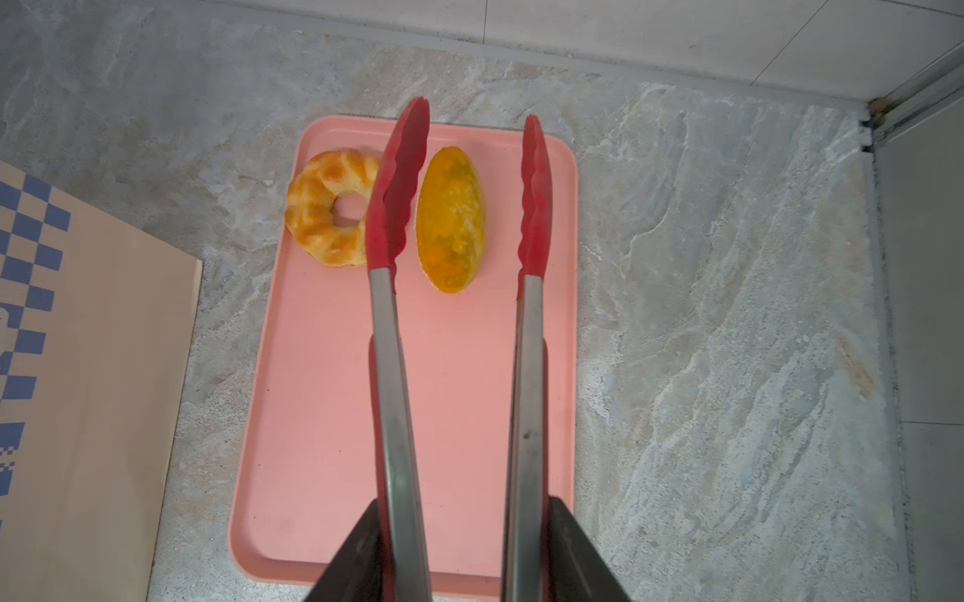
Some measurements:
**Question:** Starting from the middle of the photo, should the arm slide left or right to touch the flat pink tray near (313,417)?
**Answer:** Left

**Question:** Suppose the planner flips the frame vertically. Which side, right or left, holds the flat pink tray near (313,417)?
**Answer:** Left

